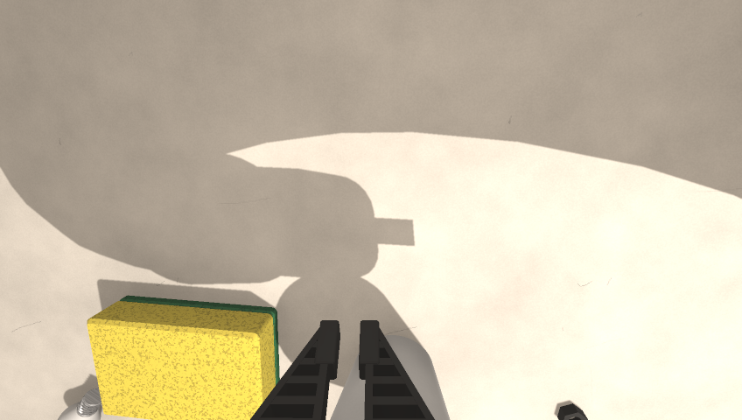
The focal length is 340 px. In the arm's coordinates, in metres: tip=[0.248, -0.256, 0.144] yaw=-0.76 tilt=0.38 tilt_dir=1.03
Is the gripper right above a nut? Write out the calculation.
Nut: at (570, 413)
Going straight down, the gripper lands at: (366, 269)
Gap right in the image ≈ 0.119 m
Gap up in the image ≈ -0.082 m
Image right, in the arm's axes = (cos(yaw), sin(yaw)) = (cos(-0.76), sin(-0.76)) = (0.725, -0.689)
Image up, in the arm's axes = (-sin(yaw), cos(yaw)) = (0.689, 0.725)
Move = gap right × image right + gap up × image up = 0.119 × (0.725, -0.689) + (-0.082) × (0.689, 0.725) = (0.030, -0.141) m
Goal = tip + move = (0.248, -0.256) + (0.030, -0.141) = (0.278, -0.397) m
Length of the move = √(0.030² + (-0.141)²) = 0.144 m
Lined up (within 0.02 m)? 0.144 ≥ 0.02, so no
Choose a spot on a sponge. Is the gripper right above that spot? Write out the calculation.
Sponge: at (184, 358)
Going straight down, the gripper lands at: (366, 269)
Gap right in the image ≈ -0.097 m
Gap up in the image ≈ -0.044 m
Image right, in the arm's axes = (cos(yaw), sin(yaw)) = (cos(-0.76), sin(-0.76)) = (0.725, -0.689)
Image up, in the arm's axes = (-sin(yaw), cos(yaw)) = (0.689, 0.725)
Move = gap right × image right + gap up × image up = -0.097 × (0.725, -0.689) + (-0.044) × (0.689, 0.725) = (-0.101, 0.035) m
Goal = tip + move = (0.248, -0.256) + (-0.101, 0.035) = (0.147, -0.221) m
Length of the move = √((-0.101)² + 0.035²) = 0.107 m
Lined up (within 0.02 m)? 0.107 ≥ 0.02, so no
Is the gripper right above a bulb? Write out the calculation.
Bulb: at (84, 408)
Going straight down, the gripper lands at: (366, 269)
Gap right in the image ≈ -0.178 m
Gap up in the image ≈ -0.095 m
Image right, in the arm's axes = (cos(yaw), sin(yaw)) = (cos(-0.76), sin(-0.76)) = (0.725, -0.689)
Image up, in the arm's axes = (-sin(yaw), cos(yaw)) = (0.689, 0.725)
Move = gap right × image right + gap up × image up = -0.178 × (0.725, -0.689) + (-0.095) × (0.689, 0.725) = (-0.195, 0.054) m
Goal = tip + move = (0.248, -0.256) + (-0.195, 0.054) = (0.053, -0.202) m
Length of the move = √((-0.195)² + 0.054²) = 0.202 m
Lined up (within 0.02 m)? 0.202 ≥ 0.02, so no
